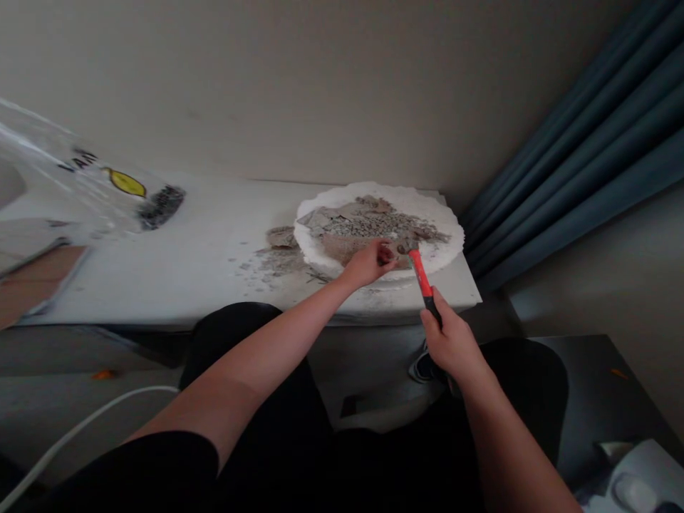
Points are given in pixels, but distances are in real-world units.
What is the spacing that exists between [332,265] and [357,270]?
0.104 m

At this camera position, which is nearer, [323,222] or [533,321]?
[323,222]

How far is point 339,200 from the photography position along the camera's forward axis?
0.640m

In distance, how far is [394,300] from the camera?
53.9cm

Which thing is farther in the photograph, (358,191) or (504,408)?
(358,191)

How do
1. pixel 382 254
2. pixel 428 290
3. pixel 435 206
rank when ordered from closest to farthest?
pixel 428 290 → pixel 382 254 → pixel 435 206

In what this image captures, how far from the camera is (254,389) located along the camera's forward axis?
0.965ft

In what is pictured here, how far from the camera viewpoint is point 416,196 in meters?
0.649

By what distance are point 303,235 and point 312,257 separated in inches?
3.39

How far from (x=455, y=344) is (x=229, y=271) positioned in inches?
22.26

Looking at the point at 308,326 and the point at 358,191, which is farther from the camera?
the point at 358,191

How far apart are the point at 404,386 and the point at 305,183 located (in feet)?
3.264

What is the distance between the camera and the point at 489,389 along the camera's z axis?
21.6 centimetres

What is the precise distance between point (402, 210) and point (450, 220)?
0.142 m

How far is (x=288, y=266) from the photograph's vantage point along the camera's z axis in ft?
2.036

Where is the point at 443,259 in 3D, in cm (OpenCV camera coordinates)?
(23.9, 0.8, 49.7)

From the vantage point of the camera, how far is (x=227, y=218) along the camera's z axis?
73.7cm

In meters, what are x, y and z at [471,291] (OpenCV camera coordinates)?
(0.344, 0.122, 0.538)

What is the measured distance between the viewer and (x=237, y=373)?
11.57 inches

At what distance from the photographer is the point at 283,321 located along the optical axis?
348mm

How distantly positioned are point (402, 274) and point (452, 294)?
18.1 centimetres

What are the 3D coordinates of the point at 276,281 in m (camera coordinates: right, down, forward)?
(-0.151, 0.081, 0.591)

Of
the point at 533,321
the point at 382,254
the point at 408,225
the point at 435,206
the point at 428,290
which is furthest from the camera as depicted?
the point at 533,321
